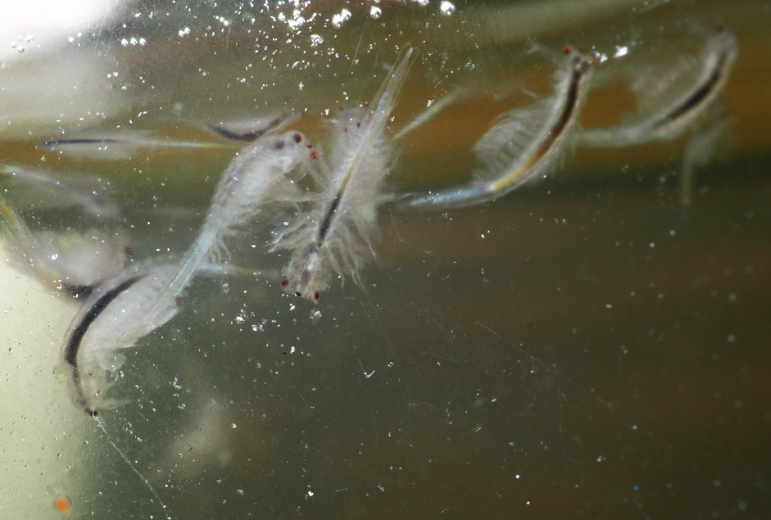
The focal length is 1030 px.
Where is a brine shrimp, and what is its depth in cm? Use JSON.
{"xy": [345, 196], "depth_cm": 3.9}
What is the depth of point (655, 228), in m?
0.034
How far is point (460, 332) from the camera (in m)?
0.037
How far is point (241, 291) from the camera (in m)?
0.038
